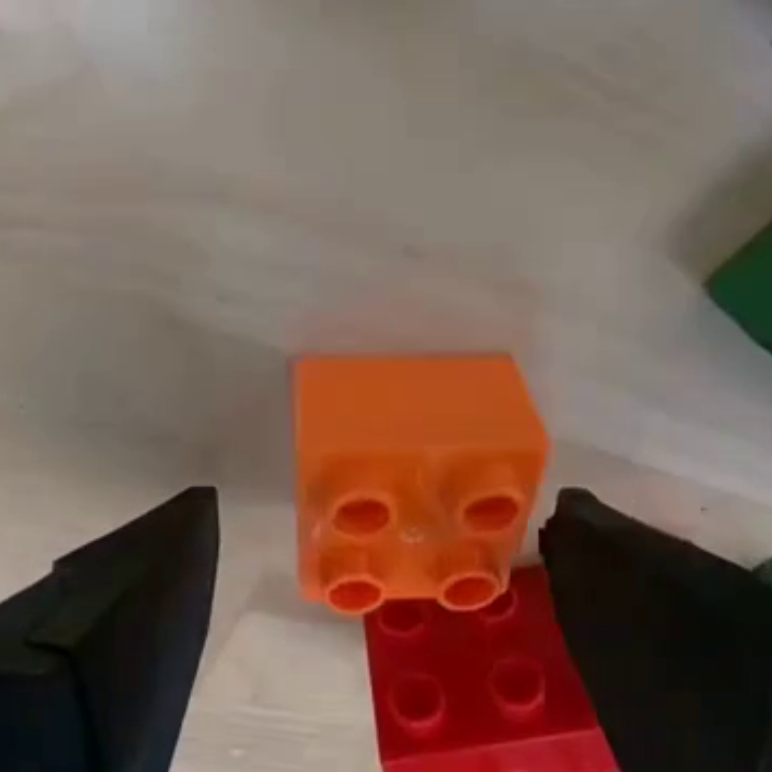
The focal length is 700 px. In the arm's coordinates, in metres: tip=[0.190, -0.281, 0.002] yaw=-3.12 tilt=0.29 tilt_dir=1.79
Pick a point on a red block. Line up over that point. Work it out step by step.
Red block: at (481, 699)
Spot straight below the gripper: (387, 514)
Offset right in the picture ≈ 0.014 m
Offset up in the picture ≈ -0.024 m
Picture right, in the arm's axes = (cos(yaw), sin(yaw)) = (cos(-3.12), sin(-3.12)) = (-1.000, -0.022)
Picture up, in the arm's axes = (-sin(yaw), cos(yaw)) = (0.022, -1.000)
Move = offset right × picture right + offset up × picture up = 0.014 × (-1.000, -0.022) + (-0.024) × (0.022, -1.000) = (-0.015, 0.024) m
New position = tip + move = (0.190, -0.281) + (-0.015, 0.024) = (0.175, -0.257) m
Distance to move = √((-0.015)² + 0.024²) = 0.028 m
Already lined up (within 0.02 m)? 0.028 ≥ 0.02, so no
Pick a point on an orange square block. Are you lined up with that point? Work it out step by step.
Orange square block: at (422, 446)
Spot straight below the gripper: (387, 514)
Offset right in the picture ≈ 0.002 m
Offset up in the picture ≈ 0.024 m
Picture right, in the arm's axes = (cos(yaw), sin(yaw)) = (cos(-3.12), sin(-3.12)) = (-1.000, -0.022)
Picture up, in the arm's axes = (-sin(yaw), cos(yaw)) = (0.022, -1.000)
Move = offset right × picture right + offset up × picture up = 0.002 × (-1.000, -0.022) + 0.024 × (0.022, -1.000) = (-0.001, -0.024) m
New position = tip + move = (0.190, -0.281) + (-0.001, -0.024) = (0.189, -0.305) m
Distance to move = √((-0.001)² + (-0.024)²) = 0.024 m
Lined up (within 0.02 m)? 0.024 ≥ 0.02, so no
